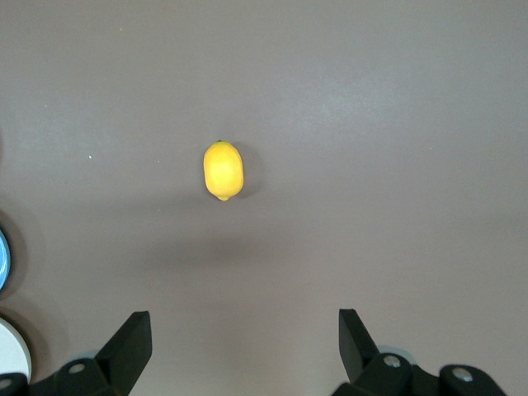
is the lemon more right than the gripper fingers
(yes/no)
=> No
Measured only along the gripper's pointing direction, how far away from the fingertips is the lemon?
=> About 31.7cm
